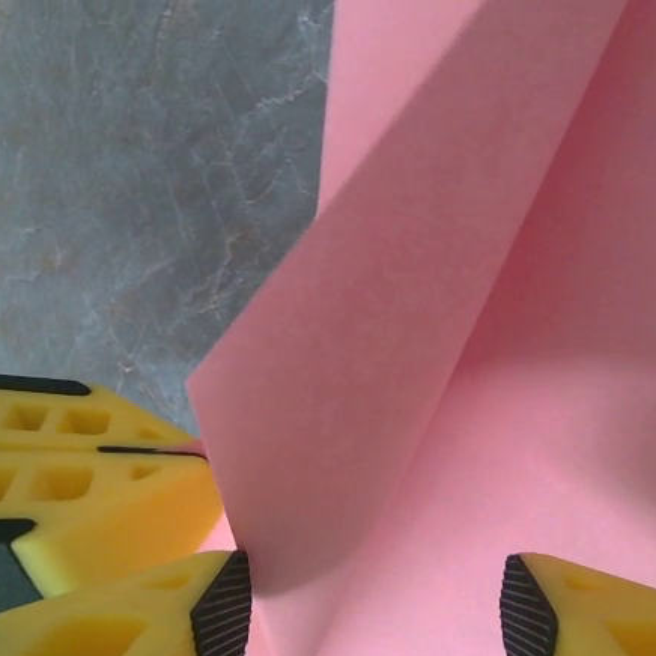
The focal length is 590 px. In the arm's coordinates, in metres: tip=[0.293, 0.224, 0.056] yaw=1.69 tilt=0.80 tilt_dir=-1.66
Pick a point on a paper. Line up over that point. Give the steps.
Paper: at (598, 432)
Spot straight below the gripper: (514, 486)
Gap right in the picture ~ 0.016 m
Gap up in the picture ~ 0.016 m
Picture right, in the arm's axes = (cos(yaw), sin(yaw)) = (cos(1.69), sin(1.69)) = (-0.119, 0.993)
Picture up, in the arm's axes = (-sin(yaw), cos(yaw)) = (-0.993, -0.119)
Move = gap right * picture right + gap up * picture up = 0.016 * (-0.119, 0.993) + 0.016 * (-0.993, -0.119) = (-0.018, 0.014) m
New position = tip + move = (0.293, 0.224) + (-0.018, 0.014) = (0.275, 0.238) m
Length of the move = sqrt((-0.018)**2 + 0.014**2) = 0.023 m
Lined up already (within 0.02 m)? 0.023 >= 0.02, so no
